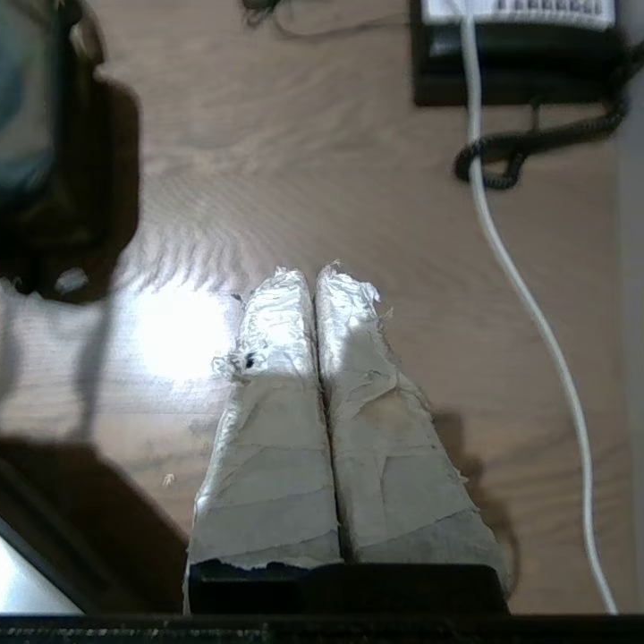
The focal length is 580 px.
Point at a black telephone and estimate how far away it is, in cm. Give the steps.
Pixel: (558, 56)
Endpoints: (413, 94), (626, 94)
Apparent size = 626 - 413 = 213 px
True size ≈ 21.6 cm
Depth = focal length * true size / apparent size = 580 * 21.6 / 213 = 58.8 cm
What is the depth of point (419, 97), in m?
0.618
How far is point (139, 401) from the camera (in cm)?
61.9
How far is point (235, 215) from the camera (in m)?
0.631
